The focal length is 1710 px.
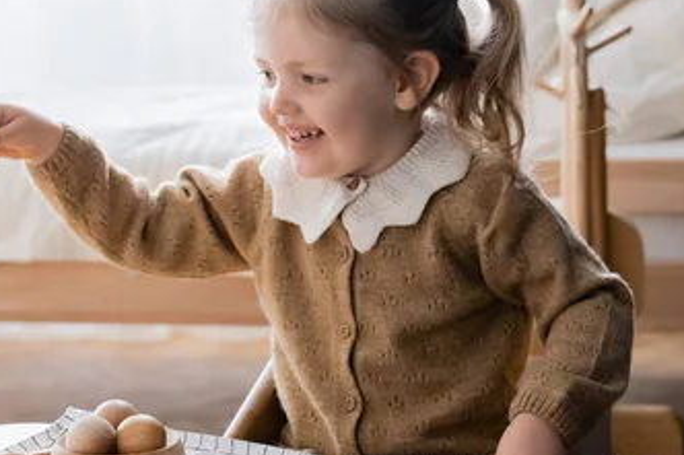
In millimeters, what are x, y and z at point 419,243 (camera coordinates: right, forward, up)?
(57, 1266, -12)

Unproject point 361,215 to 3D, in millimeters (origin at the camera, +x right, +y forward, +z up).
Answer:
(15, 1270, 9)

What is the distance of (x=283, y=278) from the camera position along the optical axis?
1310 millimetres

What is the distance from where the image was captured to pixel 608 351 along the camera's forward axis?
1193 millimetres

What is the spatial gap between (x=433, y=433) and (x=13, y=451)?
0.32m

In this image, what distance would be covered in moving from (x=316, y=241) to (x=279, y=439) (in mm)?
186

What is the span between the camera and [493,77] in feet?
4.25

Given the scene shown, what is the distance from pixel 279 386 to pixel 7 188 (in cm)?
108

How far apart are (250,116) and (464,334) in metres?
1.28

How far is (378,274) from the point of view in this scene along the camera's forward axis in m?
1.27

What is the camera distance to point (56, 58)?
3.64 meters

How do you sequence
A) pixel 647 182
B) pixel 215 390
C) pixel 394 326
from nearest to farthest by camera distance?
pixel 394 326
pixel 647 182
pixel 215 390

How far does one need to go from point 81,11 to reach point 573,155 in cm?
189

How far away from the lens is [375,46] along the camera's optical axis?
1.24 meters

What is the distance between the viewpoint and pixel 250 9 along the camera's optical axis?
4.29 ft

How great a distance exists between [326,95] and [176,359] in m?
2.05

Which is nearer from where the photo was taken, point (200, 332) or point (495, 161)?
point (495, 161)

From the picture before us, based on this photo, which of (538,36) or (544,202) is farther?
(538,36)

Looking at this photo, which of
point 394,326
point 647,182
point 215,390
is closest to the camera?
point 394,326

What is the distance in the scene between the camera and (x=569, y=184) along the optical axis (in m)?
2.00

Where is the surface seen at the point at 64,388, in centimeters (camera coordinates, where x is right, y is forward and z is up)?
(-49, 298, -28)

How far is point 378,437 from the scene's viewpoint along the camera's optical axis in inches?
50.2

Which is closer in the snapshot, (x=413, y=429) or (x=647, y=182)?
(x=413, y=429)
